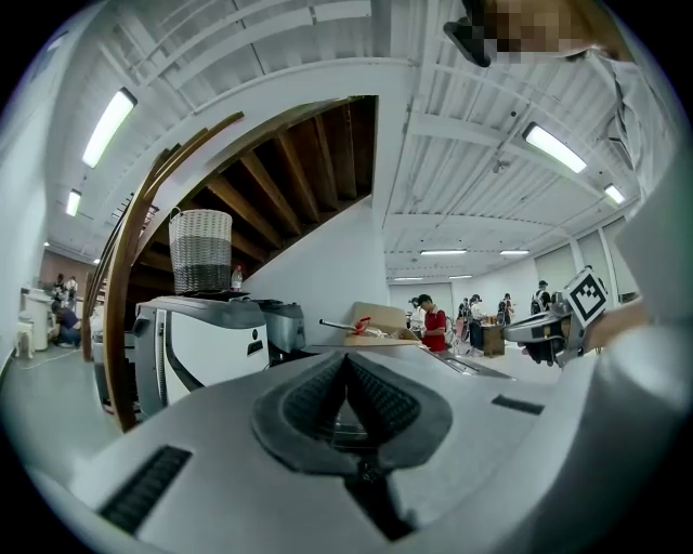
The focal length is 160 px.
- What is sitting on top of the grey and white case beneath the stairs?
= A woven basket
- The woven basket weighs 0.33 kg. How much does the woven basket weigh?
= The woven basket weighs 0.33 kg.
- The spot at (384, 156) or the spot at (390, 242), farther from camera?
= spot at (390, 242)
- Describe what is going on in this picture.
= A wide fisheye view shows a large white room with strip lights on the ceiling and a wooden staircase on the left. Dark gripper jaws are in the foreground, and part of a person is visible at the right edge. Several other people are standing or working in the background.
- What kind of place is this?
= A large indoor workspace with white walls
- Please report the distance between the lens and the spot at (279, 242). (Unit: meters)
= 1.8
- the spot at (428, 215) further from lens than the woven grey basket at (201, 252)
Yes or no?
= Yes
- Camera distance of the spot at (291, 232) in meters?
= 1.8
